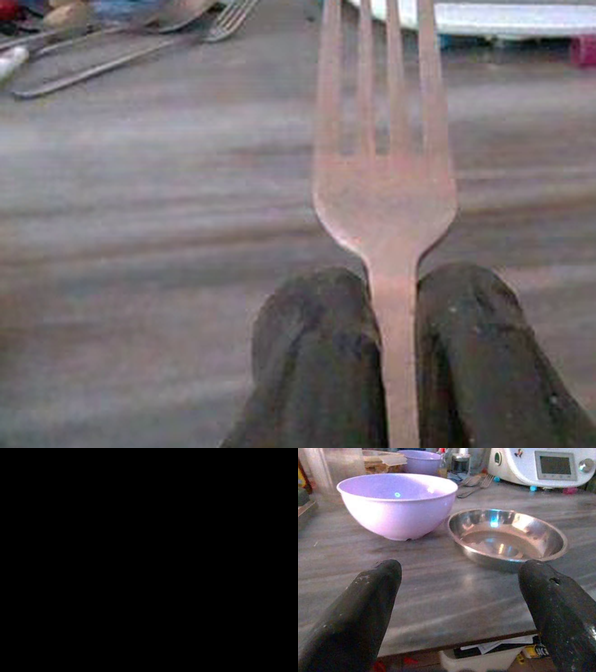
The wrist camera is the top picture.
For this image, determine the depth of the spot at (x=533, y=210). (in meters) 0.289
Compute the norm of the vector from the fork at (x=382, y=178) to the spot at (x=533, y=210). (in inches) 7.3
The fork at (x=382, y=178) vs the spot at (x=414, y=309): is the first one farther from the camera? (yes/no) yes
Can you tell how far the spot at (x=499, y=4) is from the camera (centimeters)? 43.2
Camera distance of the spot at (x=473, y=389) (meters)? 0.067
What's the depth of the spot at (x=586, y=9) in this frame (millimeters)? 427
